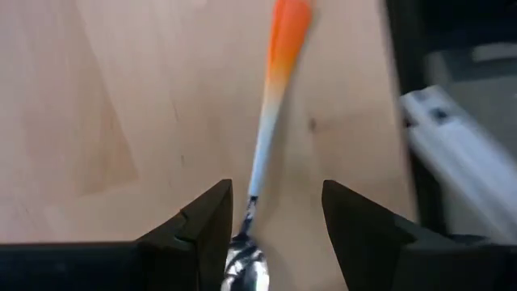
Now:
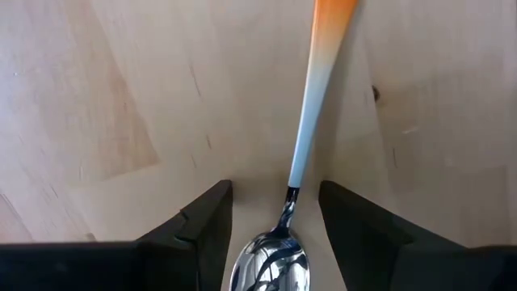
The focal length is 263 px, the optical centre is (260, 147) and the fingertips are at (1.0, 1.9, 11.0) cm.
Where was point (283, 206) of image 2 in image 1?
[244, 214]
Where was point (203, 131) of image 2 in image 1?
[178, 152]
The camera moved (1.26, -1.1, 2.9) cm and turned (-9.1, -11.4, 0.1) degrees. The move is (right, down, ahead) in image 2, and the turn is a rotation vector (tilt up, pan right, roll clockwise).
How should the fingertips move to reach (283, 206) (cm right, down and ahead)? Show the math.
Same point in image 1: (244, 214)
Lens distortion: small
Corrected for the turn = (244, 214) rotated by (9.1, 11.4, -0.1) degrees = (296, 171)
Shift in y = 171 − 206 = -35 px
Pixels from centre = 171 − 147 = 24 px
Depth = (focal length × move down − pixels from centre × move ahead) ÷ shift = (263 × (-1.1) − 24 × 2.9) ÷ (-35) = (-289.3 − 69.6) ÷ (-35) = -358.9 ÷ (-35) = 10.3 cm
Right of the camera = (x − centre x) × depth ÷ focal length = (283 − 260) × 10.3 ÷ 263 = 0.9 cm
Down from the camera = (y − centre y) × depth ÷ focal length = (206 − 147) × 10.3 ÷ 263 = 2.3 cm
From the fingertips = (right, down, depth) − fingertips = (0.9, 2.3, 10.3) − (1.0, 1.9, 11.0) = (-0.1, 0.4, -0.7) cm
Between the fingers? yes
